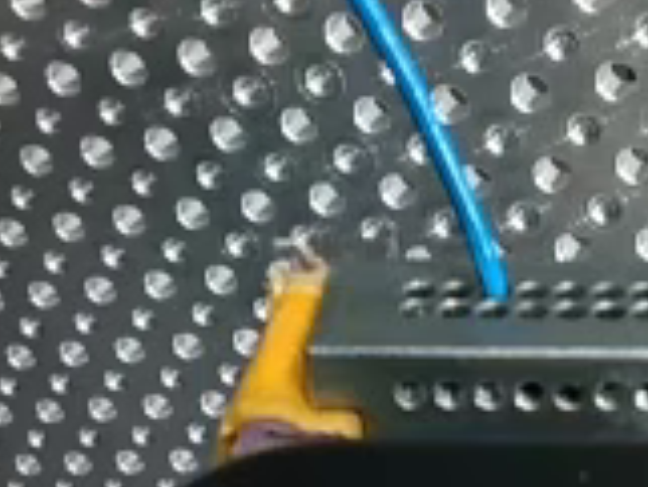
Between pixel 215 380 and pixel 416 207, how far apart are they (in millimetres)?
93

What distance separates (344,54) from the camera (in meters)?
0.278

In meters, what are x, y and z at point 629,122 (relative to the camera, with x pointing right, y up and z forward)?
(0.066, 0.026, 0.255)

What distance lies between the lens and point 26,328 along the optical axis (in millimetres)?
373

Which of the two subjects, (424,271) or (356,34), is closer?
(424,271)

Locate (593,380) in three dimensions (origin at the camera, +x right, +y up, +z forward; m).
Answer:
(0.026, -0.013, 0.115)

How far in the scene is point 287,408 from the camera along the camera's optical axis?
121 mm

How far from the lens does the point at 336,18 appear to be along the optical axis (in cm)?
27.5

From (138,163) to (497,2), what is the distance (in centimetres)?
11.0

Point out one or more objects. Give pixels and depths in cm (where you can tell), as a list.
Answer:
- grey connector (521, 328): 11.9 cm
- blue cable (364, 6)

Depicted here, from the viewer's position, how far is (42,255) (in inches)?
13.91

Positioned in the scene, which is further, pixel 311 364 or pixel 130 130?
pixel 130 130

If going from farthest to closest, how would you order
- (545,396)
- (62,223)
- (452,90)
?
(62,223), (452,90), (545,396)

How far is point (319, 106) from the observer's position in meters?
0.288

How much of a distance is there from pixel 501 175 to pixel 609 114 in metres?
0.031

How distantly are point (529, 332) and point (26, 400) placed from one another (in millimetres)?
295

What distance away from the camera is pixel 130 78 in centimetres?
30.9

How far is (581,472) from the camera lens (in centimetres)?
8.1
